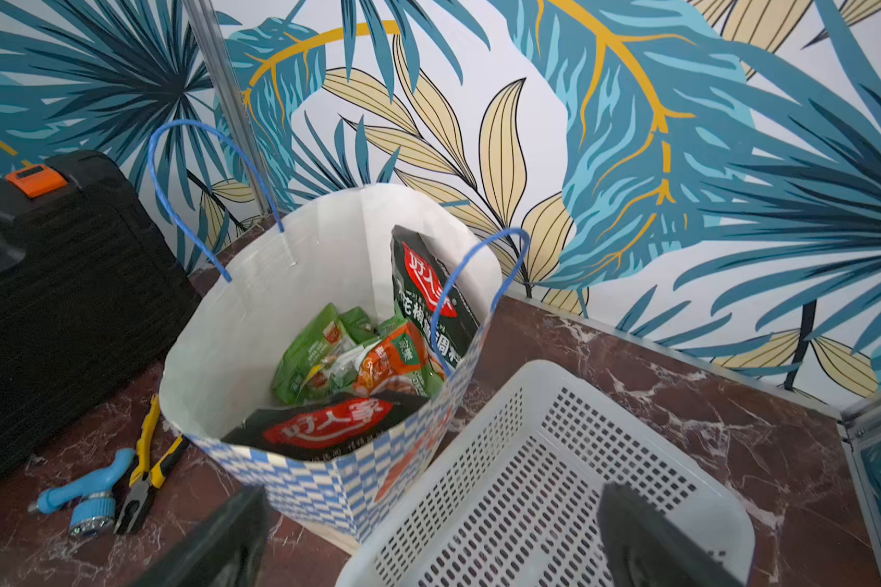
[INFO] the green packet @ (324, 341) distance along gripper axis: 32.9 centimeters.
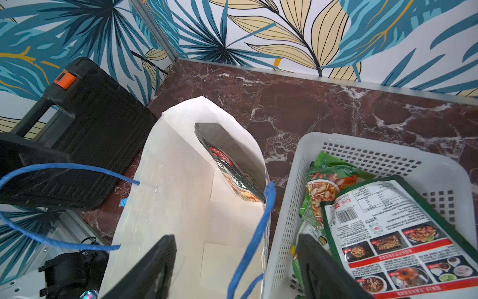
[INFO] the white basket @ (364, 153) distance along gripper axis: 24.3 centimeters.
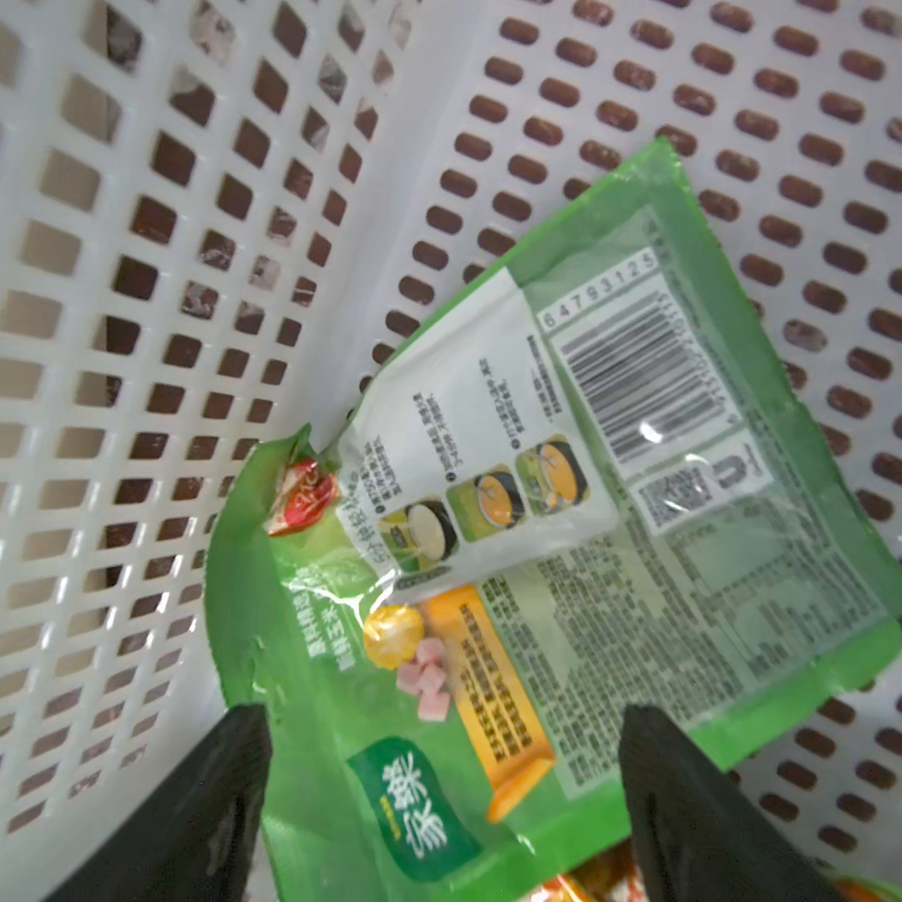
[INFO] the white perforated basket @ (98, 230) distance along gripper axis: 2.7 centimeters.
